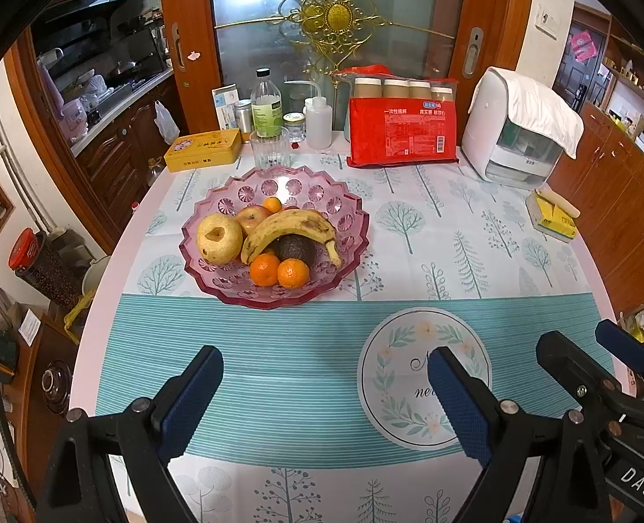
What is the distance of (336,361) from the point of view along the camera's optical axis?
33.2 cm

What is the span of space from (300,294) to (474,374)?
0.890ft

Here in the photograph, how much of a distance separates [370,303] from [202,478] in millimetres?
340

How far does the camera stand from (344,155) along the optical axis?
60.6 centimetres

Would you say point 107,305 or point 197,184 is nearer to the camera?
point 107,305

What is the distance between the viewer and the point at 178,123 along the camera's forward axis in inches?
63.74

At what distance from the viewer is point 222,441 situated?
262mm

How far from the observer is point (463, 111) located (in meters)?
0.591

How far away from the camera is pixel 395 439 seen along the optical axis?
0.887 ft

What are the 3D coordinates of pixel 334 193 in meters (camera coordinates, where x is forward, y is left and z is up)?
(0.438, -0.021, 0.113)

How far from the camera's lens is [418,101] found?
19.16 inches

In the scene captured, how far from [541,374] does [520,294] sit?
6.00 inches

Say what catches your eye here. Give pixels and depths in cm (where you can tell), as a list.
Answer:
- scalloped pink glass bowl (219, 281)
- spotted yellow banana (289, 231): 36.1 cm

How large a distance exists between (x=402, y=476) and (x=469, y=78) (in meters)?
0.861

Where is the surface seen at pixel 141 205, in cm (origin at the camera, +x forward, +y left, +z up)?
(51.2, 41.3, 13.5)

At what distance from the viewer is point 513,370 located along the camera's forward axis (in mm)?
314

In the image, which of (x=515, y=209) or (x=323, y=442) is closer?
(x=323, y=442)

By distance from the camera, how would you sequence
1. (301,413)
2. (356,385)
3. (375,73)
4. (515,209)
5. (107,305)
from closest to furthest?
1. (301,413)
2. (356,385)
3. (107,305)
4. (375,73)
5. (515,209)
